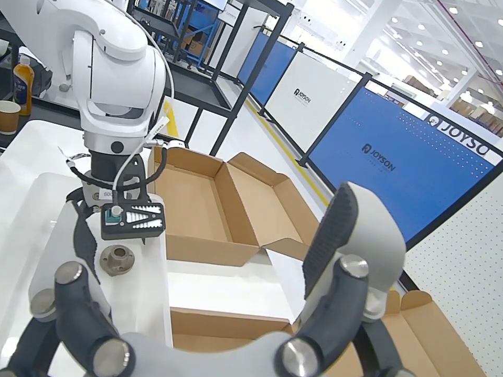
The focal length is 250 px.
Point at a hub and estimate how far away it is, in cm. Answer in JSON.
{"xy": [116, 259], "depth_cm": 38.9}
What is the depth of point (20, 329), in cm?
27.4
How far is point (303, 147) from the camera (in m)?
2.701
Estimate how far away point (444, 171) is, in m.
1.698
